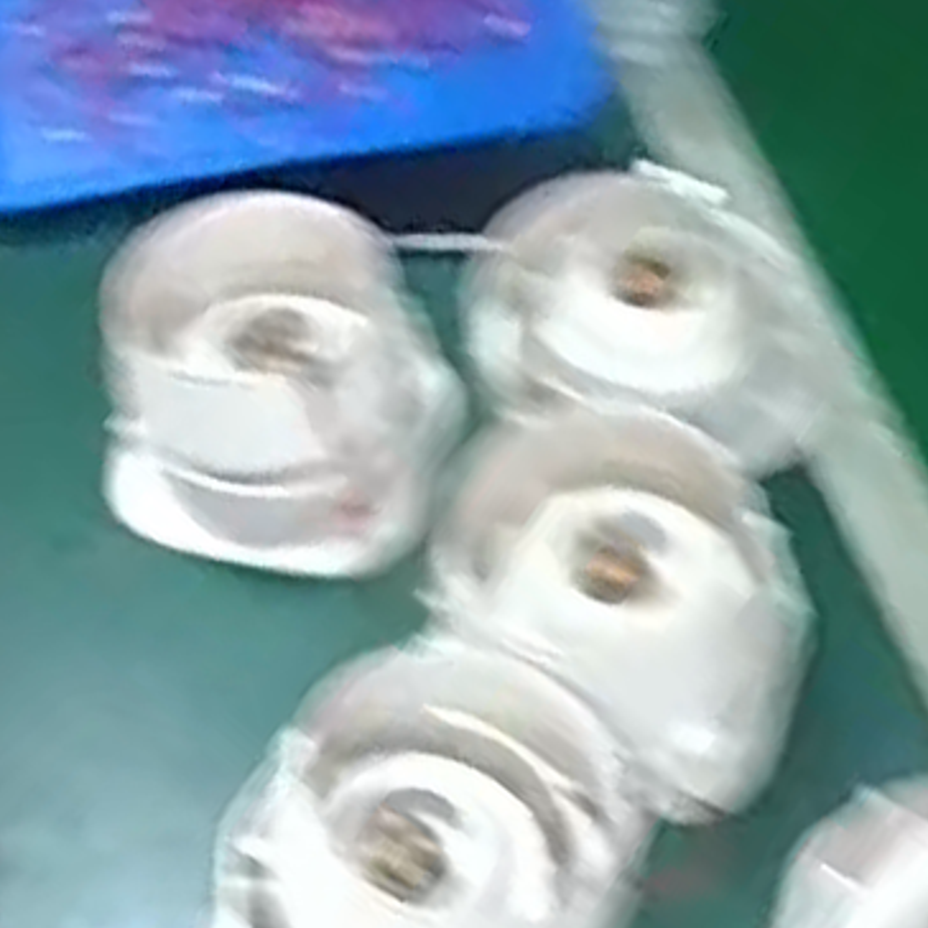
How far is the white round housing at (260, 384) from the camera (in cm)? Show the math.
Opposite edges: (283, 190), (283, 575)
Real size ≈ 17.2 cm
Size in pixels = 575 − 190 = 385 px
Focal length ≈ 1930 px
Distance = focal length × real size ÷ size in pixels = 1930 × 17.2 ÷ 385 = 86.2 cm
